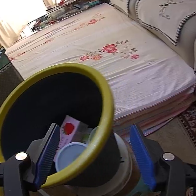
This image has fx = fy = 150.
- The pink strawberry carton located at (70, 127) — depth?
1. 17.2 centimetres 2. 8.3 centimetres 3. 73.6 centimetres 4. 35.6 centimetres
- 4. 35.6 centimetres
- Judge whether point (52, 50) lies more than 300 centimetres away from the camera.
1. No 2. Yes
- 1. No
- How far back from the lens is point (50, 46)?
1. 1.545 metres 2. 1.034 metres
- 1. 1.545 metres
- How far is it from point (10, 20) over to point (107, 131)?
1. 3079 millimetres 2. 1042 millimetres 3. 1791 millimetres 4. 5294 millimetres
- 1. 3079 millimetres
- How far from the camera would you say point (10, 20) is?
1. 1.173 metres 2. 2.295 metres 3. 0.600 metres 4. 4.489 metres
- 2. 2.295 metres
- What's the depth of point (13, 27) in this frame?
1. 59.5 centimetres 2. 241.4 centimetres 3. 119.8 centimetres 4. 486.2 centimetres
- 2. 241.4 centimetres
